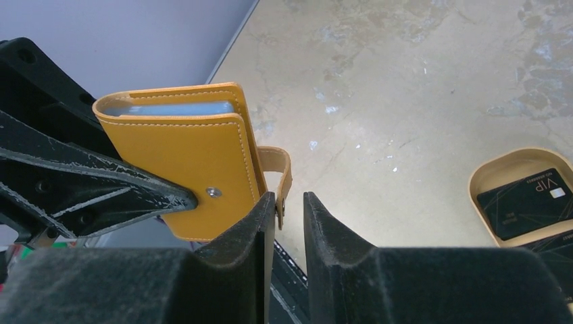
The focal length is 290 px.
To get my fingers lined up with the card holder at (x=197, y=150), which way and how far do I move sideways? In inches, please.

1.8 in left

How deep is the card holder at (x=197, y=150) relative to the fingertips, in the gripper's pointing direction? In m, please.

0.015 m

